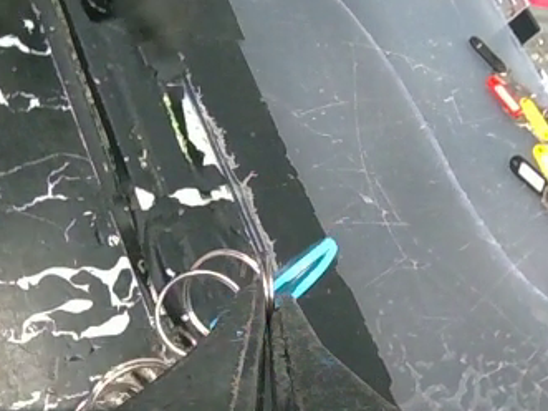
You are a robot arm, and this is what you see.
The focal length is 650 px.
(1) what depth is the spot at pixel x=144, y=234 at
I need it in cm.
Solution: 35.9 centimeters
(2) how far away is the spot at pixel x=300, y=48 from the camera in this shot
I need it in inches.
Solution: 20.0 inches
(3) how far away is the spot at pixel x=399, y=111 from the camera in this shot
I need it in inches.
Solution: 21.2 inches
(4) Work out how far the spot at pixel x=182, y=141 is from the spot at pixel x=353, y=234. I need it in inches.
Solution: 5.1 inches
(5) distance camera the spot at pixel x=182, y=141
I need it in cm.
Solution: 40.3 centimeters
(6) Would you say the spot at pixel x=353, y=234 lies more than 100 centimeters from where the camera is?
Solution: No
